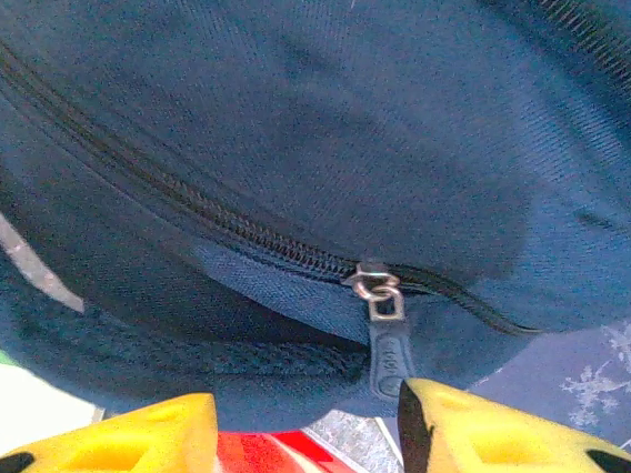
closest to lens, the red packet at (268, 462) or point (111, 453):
point (111, 453)
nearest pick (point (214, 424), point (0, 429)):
point (214, 424)
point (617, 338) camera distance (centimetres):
27.2
